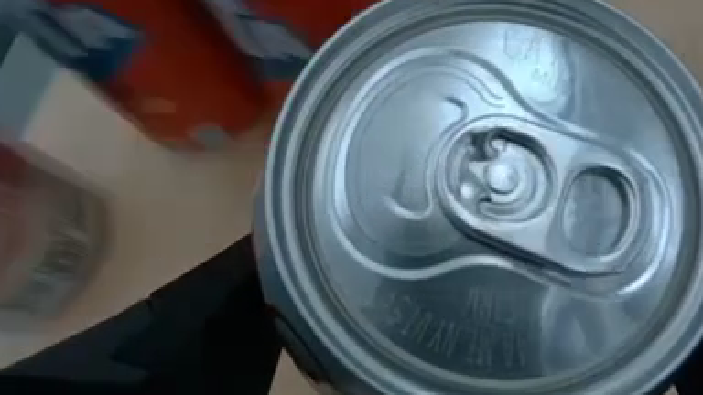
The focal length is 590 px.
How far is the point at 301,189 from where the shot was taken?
0.248ft

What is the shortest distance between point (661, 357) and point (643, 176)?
0.02 m

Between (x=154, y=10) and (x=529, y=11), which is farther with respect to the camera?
(x=154, y=10)

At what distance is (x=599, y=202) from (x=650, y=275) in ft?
0.04

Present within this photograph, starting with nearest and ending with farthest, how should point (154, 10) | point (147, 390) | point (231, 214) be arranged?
point (147, 390)
point (154, 10)
point (231, 214)

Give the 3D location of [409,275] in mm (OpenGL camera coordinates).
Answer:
(7, -9, -72)

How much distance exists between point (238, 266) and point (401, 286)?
0.092ft

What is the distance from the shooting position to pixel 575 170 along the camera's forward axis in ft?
0.23

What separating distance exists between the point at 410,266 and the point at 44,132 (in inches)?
9.45

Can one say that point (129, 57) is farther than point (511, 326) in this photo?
Yes

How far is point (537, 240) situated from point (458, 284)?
0.035ft

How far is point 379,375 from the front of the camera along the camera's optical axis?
69 millimetres

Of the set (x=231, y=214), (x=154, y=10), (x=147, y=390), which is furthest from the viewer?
(x=231, y=214)

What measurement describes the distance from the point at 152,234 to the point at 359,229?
0.598ft

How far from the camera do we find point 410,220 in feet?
0.24

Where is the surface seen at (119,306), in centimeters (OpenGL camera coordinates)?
(-8.4, -4.0, -23.2)

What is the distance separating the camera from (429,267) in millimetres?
72

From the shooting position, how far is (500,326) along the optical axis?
6.9 cm

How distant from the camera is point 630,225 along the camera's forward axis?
0.229 feet

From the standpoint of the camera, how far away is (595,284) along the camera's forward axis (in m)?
0.07

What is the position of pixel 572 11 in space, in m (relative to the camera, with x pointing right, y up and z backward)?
(0.031, 0.026, -0.078)

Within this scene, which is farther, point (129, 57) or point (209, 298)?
point (129, 57)

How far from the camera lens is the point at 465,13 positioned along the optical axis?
0.08 meters
